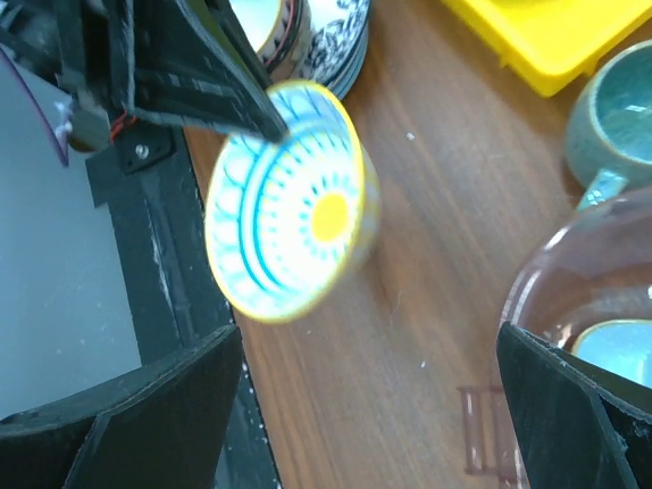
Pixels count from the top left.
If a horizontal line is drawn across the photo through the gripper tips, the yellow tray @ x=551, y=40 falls above it.
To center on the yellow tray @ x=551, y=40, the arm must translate right.
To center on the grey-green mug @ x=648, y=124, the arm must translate right.
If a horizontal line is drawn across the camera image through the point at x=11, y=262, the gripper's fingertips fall below it.
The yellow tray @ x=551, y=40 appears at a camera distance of 15.8 in.
